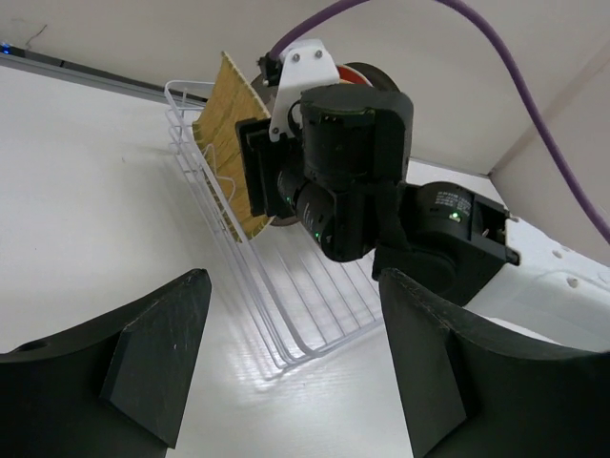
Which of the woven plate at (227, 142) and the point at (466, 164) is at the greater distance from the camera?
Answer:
The point at (466, 164).
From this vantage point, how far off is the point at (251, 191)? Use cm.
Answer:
34.9 cm.
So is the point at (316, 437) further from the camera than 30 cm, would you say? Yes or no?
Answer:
Yes.
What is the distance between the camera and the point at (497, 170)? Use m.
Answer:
1.034 m.
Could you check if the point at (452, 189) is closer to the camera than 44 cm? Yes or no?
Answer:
Yes.
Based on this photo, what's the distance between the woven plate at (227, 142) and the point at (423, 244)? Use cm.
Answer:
31.3 cm.
